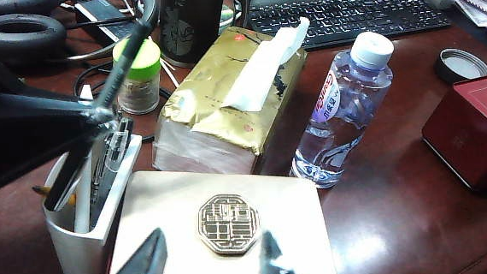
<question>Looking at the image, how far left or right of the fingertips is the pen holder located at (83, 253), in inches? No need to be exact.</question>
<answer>4 in left.</answer>
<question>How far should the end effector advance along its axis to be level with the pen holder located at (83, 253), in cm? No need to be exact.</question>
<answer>10 cm.</answer>
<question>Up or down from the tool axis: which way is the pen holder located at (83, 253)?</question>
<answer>Down.</answer>
